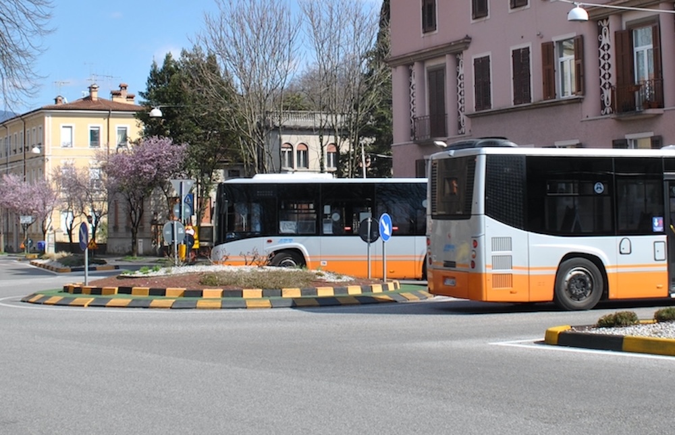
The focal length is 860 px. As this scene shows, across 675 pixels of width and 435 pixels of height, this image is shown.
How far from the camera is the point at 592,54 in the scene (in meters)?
27.8

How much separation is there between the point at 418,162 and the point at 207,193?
923 inches

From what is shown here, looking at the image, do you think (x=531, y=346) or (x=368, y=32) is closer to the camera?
(x=531, y=346)

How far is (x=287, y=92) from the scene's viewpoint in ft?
157

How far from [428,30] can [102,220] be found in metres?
39.2

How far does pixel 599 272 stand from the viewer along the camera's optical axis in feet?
53.6

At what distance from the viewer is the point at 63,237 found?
7100 centimetres

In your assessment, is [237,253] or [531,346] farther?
[237,253]

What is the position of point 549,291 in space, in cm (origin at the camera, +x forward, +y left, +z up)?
(1592, -392, -136)

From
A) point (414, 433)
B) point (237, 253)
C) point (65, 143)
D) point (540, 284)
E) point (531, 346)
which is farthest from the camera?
point (65, 143)

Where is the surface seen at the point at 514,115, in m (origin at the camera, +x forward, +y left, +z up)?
(30.69, -6.30, 3.64)

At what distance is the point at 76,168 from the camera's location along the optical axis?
6544cm

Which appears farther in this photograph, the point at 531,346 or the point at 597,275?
the point at 597,275

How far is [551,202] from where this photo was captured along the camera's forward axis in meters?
16.0

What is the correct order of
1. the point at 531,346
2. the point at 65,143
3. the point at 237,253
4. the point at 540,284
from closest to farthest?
the point at 531,346
the point at 540,284
the point at 237,253
the point at 65,143

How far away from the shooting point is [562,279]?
16.0 m

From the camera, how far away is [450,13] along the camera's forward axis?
33562 mm

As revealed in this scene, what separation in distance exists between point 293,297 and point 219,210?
6.23 metres

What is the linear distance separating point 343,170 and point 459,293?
38.0 meters

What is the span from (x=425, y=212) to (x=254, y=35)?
17133 millimetres

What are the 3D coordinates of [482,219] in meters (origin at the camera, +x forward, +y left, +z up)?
(15.47, -2.60, -0.04)

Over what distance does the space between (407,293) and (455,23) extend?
16.6 m

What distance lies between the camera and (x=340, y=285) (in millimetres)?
20156
